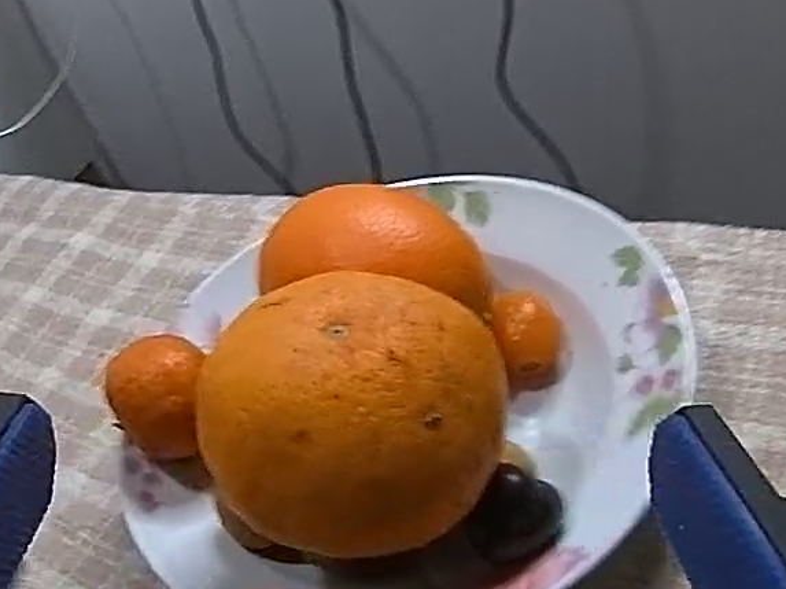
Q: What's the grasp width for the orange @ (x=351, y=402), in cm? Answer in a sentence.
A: The span of the orange @ (x=351, y=402) from edge to edge is 6.9 cm.
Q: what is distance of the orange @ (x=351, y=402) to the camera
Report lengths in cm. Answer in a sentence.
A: The distance between the lens and the orange @ (x=351, y=402) is 17.2 cm.
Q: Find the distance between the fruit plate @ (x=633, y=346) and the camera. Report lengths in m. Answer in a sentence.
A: The distance between the lens and the fruit plate @ (x=633, y=346) is 0.233 m.
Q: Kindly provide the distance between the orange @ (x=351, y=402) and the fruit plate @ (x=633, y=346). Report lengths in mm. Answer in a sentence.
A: From the orange @ (x=351, y=402) to the fruit plate @ (x=633, y=346) it is 103 mm.
